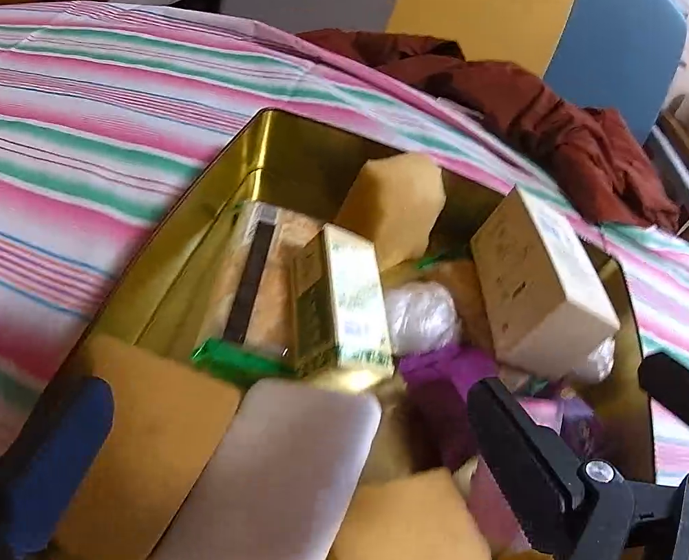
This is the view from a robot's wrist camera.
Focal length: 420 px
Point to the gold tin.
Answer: x=270, y=131
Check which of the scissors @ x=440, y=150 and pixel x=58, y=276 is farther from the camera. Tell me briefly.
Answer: I can't spot any scissors.
